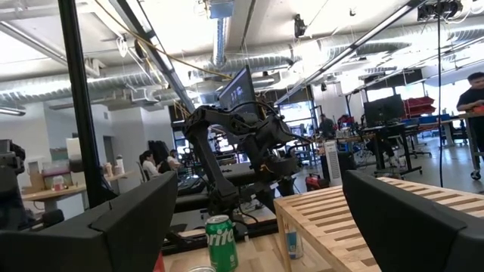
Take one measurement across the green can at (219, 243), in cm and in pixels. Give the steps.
Actual size ≈ 6.1 cm
Edge pixels: (208, 246), (234, 241)
Size in the image = √((234 − 208)² + (246 − 241)²) = 26 px
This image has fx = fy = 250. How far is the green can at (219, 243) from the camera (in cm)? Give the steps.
Distance from the camera = focal length × actual size ÷ size in the image = 250 × 6.1 ÷ 26 = 58.7 cm
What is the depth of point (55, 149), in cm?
275.5
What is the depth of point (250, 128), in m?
0.611
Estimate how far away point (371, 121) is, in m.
4.347
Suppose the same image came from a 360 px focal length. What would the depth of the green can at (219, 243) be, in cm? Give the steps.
Distance from the camera = focal length × actual size ÷ size in the image = 360 × 6.1 ÷ 26 = 84.5 cm
